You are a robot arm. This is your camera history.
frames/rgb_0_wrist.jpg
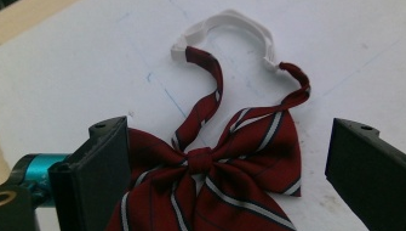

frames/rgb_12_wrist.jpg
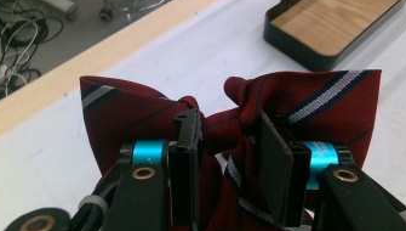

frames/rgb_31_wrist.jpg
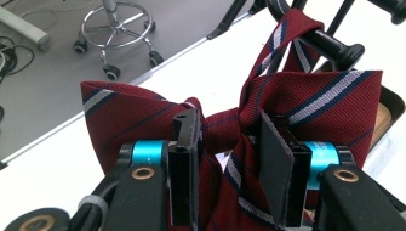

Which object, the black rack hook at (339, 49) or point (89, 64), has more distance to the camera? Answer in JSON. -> {"result": "point (89, 64)"}
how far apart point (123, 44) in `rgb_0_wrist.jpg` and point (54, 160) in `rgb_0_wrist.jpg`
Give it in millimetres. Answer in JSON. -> {"result_mm": 167}
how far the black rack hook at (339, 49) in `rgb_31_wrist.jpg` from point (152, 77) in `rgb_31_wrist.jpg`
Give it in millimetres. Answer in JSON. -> {"result_mm": 299}
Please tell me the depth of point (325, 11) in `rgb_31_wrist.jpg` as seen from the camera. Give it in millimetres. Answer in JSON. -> {"result_mm": 423}
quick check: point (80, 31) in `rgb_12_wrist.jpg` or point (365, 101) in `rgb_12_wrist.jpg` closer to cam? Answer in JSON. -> {"result": "point (365, 101) in `rgb_12_wrist.jpg`"}
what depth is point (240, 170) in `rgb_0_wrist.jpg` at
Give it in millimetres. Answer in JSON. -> {"result_mm": 164}
